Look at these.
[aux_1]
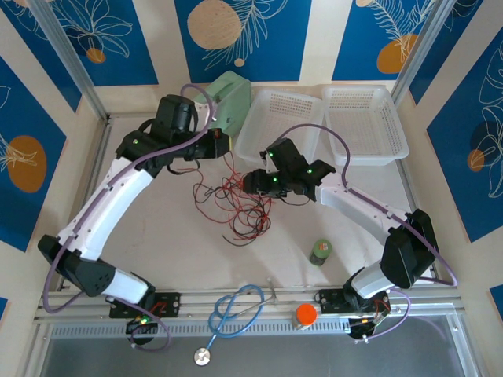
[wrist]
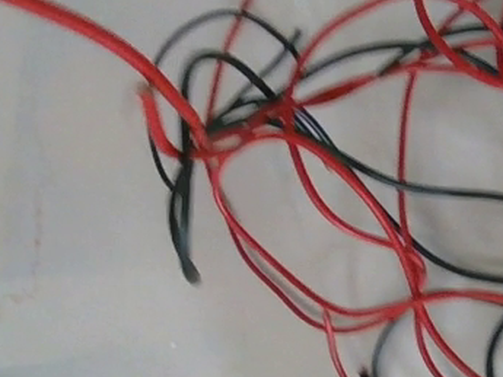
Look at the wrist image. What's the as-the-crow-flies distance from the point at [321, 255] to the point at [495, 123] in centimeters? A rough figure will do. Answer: 10 cm.
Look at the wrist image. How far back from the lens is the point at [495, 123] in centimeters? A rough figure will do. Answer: 24 cm.
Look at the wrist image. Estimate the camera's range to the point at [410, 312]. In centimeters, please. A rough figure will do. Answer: 25 cm.
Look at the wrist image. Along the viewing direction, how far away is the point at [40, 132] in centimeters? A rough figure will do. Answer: 45 cm.
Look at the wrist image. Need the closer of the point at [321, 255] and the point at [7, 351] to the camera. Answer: The point at [321, 255].
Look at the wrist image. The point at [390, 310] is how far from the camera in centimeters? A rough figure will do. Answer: 26 cm.
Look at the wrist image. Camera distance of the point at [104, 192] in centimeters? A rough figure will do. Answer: 40 cm.
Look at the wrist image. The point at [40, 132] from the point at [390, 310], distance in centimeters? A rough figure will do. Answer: 31 cm.
